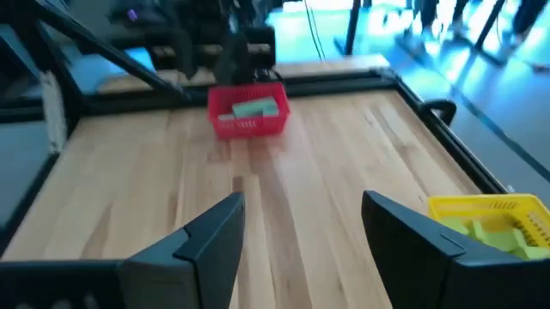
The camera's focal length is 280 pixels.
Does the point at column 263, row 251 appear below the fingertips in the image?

Yes.

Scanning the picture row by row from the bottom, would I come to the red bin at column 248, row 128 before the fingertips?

No.

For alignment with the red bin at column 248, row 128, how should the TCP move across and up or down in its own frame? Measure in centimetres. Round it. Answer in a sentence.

The alignment correction needed for the red bin at column 248, row 128 in the tool frame is 7 cm to the left and 8 cm down.

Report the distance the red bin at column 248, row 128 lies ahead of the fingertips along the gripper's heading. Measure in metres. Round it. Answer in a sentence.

Counting only the direction the gripper points, the red bin at column 248, row 128 is ahead of the jaw tips by 0.43 m.

